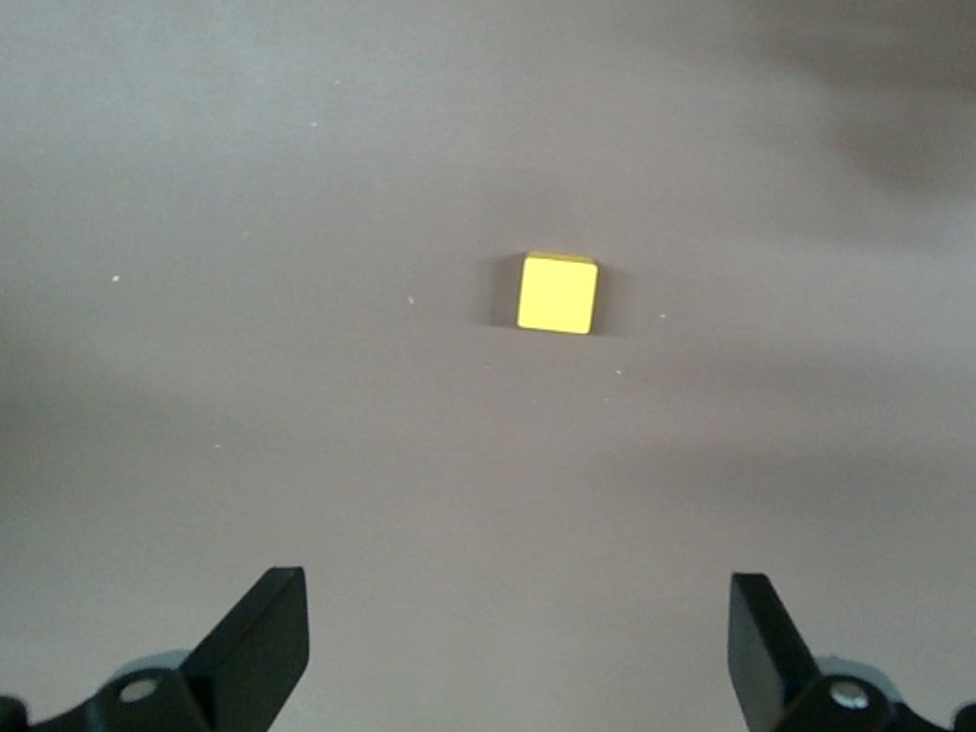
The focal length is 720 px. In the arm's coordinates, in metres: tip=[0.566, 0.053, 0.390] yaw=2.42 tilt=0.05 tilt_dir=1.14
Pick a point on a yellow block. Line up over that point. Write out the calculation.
Yellow block: pixel (557, 293)
Where the gripper would land: (544, 331)
Offset right in the picture: about 0.010 m
Offset up in the picture: about 0.026 m
Picture right, in the arm's axes = (cos(yaw), sin(yaw)) = (cos(2.42), sin(2.42)) = (-0.751, 0.661)
Picture up, in the arm's axes = (-sin(yaw), cos(yaw)) = (-0.661, -0.751)
Move = offset right * picture right + offset up * picture up = 0.010 * (-0.751, 0.661) + 0.026 * (-0.661, -0.751) = (-0.025, -0.013) m
New position = tip + move = (0.566, 0.053) + (-0.025, -0.013) = (0.541, 0.040) m
Distance to move = sqrt((-0.025)^2 + (-0.013)^2) = 0.028 m
Lined up to begin with (within 0.02 m)? 0.028 >= 0.02, so no
